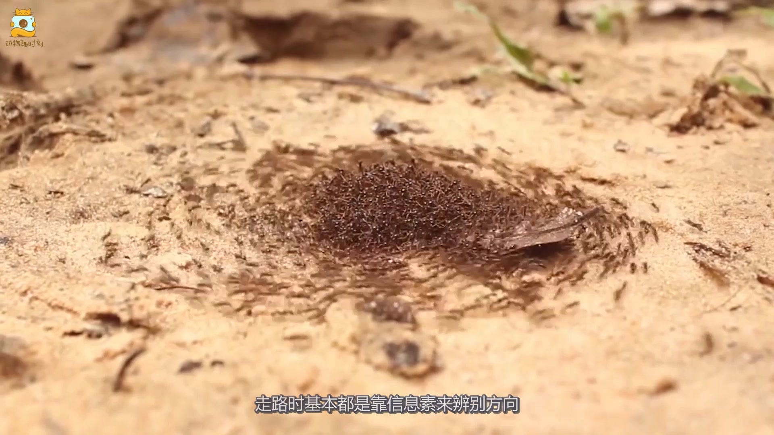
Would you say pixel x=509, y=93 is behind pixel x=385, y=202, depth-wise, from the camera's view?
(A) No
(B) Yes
(B)
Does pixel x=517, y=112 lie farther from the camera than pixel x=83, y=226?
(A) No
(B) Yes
(B)
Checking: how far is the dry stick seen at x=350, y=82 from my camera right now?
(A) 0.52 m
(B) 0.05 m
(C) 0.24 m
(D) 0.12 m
(A)
